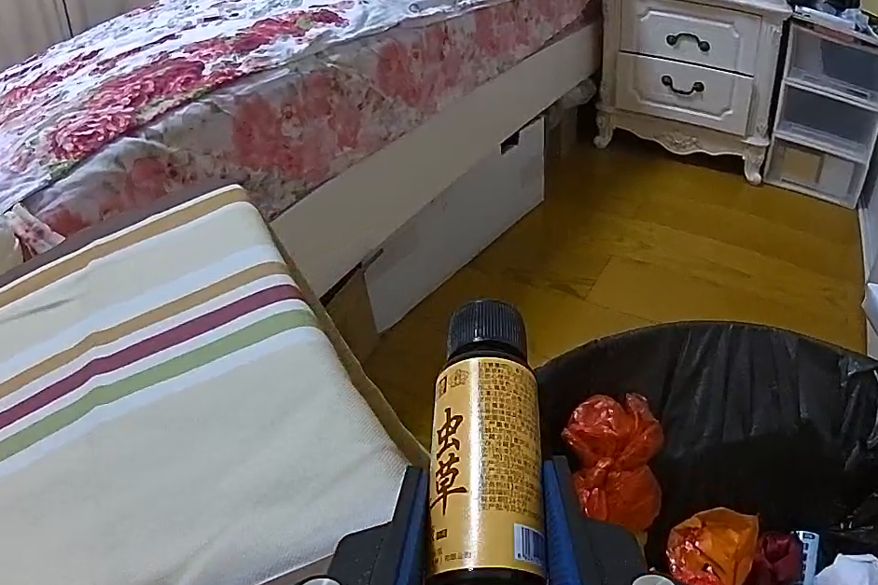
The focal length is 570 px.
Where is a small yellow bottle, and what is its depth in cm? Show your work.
Location: (484, 440)
Edge pixels: (431, 456), (539, 456)
Size in pixels = 539 - 431 = 108 px
Real size ≈ 2.2 cm
Depth = focal length · real size / size in pixels = 570 · 2.2 / 108 = 11.6 cm
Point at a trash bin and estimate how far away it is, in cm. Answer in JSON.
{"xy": [785, 428], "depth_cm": 28.6}
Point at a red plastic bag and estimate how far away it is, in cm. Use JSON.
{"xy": [614, 440], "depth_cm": 27.1}
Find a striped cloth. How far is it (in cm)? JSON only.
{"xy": [142, 428], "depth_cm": 17.6}
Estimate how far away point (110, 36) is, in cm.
103.3
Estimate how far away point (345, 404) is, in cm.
18.2
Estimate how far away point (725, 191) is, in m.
1.516
